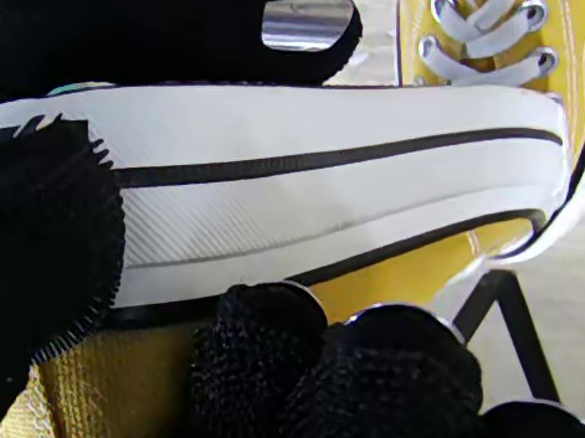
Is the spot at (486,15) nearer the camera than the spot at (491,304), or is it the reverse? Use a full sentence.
Of the spot at (486,15) and the spot at (491,304), the camera is closer to the spot at (486,15).
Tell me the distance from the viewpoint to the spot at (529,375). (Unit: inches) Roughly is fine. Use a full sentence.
In this image, the depth of the spot at (529,375) is roughly 18 inches.
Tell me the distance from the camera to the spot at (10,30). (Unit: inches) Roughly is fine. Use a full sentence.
The spot at (10,30) appears at a camera distance of 4 inches.
